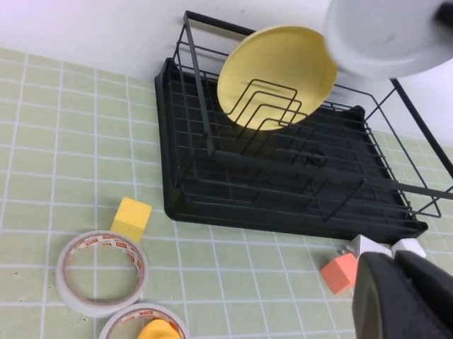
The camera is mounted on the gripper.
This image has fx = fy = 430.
Ignore everything else; how wide is the tape roll at x=93, y=308?
A. 9.2 centimeters B. 15.7 centimeters
=> A
Along the viewing direction, how far away is the tape roll at x=93, y=308?
A. 21.4 centimeters B. 42.1 centimeters
=> B
quick check: the plate at x=280, y=70 or the orange cube closer to cam?
A. the plate B. the orange cube
=> B
